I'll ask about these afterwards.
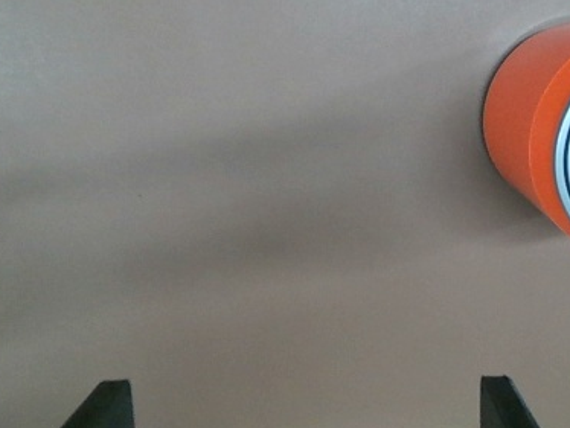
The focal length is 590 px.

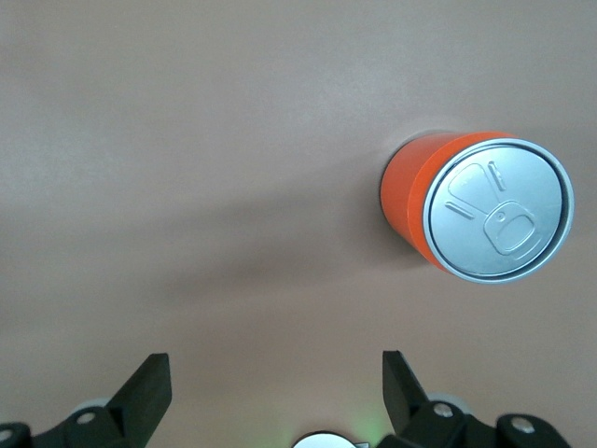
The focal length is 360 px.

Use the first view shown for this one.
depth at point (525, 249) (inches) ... 24.1
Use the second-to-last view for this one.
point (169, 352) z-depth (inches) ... 27.6
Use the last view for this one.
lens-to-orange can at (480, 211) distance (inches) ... 15.6
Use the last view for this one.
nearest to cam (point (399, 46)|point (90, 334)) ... point (399, 46)
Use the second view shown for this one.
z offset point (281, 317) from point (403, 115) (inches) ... 3.4
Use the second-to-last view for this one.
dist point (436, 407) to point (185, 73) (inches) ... 18.3
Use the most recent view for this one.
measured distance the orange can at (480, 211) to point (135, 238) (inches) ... 21.3
